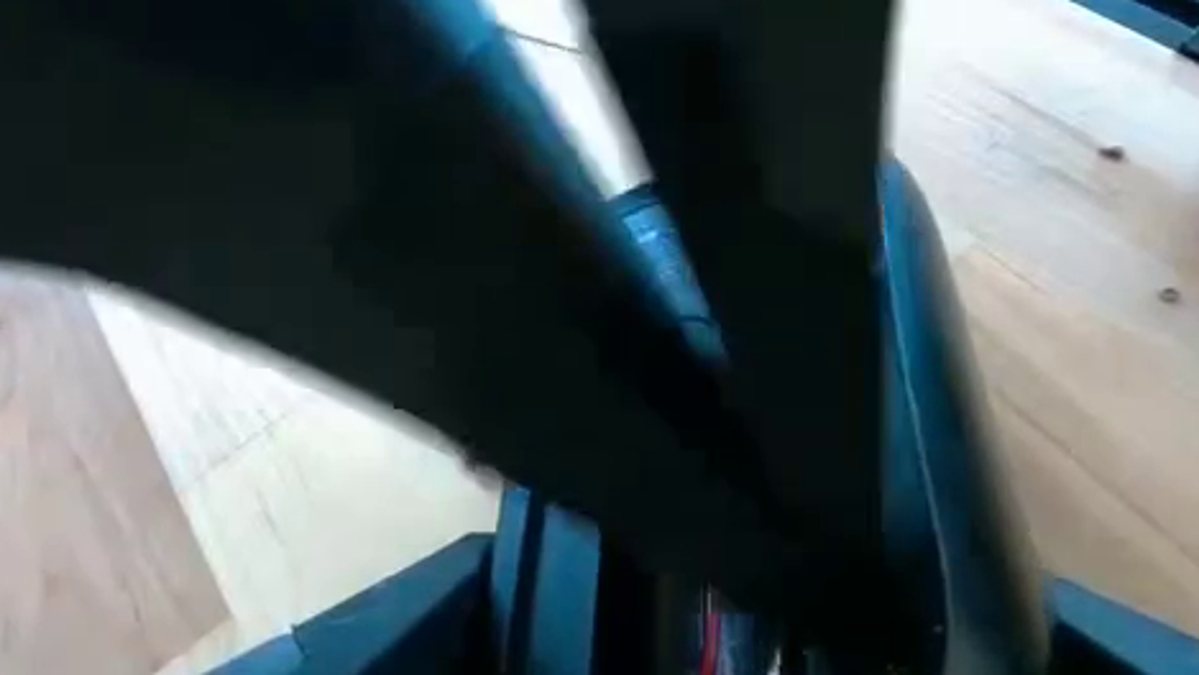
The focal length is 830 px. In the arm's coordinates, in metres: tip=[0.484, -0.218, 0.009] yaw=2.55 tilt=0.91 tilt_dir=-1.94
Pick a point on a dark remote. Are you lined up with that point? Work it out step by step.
Dark remote: at (717, 650)
Going straight down, the gripper lands at: (723, 571)
Offset right in the image ≈ 0.003 m
Offset up in the image ≈ -0.016 m
Image right, in the arm's axes = (cos(yaw), sin(yaw)) = (cos(2.55), sin(2.55)) = (-0.830, 0.558)
Image up, in the arm's axes = (-sin(yaw), cos(yaw)) = (-0.558, -0.830)
Move = offset right × image right + offset up × image up = 0.003 × (-0.830, 0.558) + (-0.016) × (-0.558, -0.830) = (0.006, 0.015) m
New position = tip + move = (0.484, -0.218) + (0.006, 0.015) = (0.490, -0.203) m
Distance to move = √(0.006² + 0.015²) = 0.016 m
Lined up (within 0.02 m)? 0.016 < 0.02, so yes
